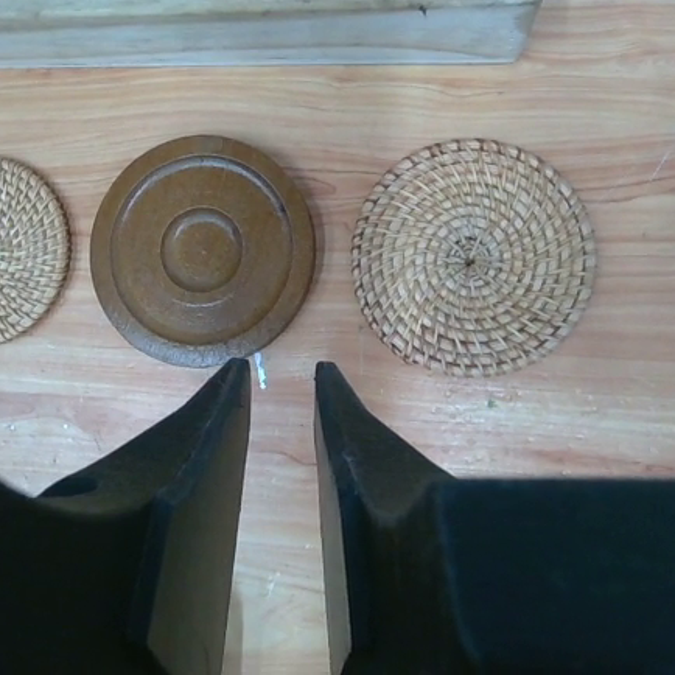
How far is the woven coaster located at (475,238) laterally from where the fingertips are in inches? Return JSON. Positive means right.
Answer: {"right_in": 3.2}
How much further along its pointing direction must the tool tip go to reach the level of the woven coaster located at (475,238) in inches? Return JSON.
Answer: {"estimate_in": 4.5}
